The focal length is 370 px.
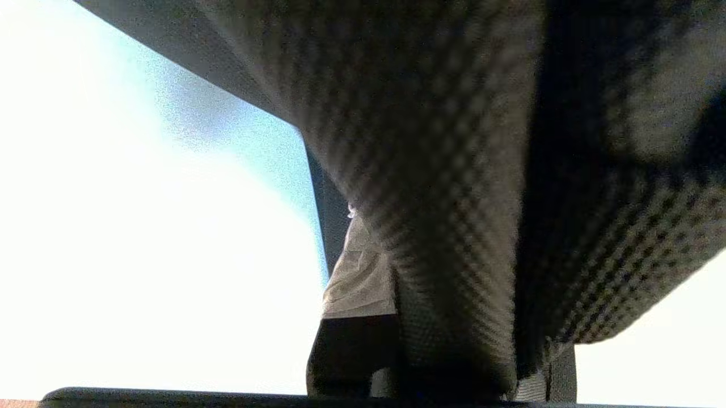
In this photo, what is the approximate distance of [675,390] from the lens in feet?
1.39

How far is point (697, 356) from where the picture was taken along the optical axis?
16.75 inches

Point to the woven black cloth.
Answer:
(454,169)

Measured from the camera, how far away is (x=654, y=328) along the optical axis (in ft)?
1.50

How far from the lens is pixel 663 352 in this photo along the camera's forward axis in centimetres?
44.3
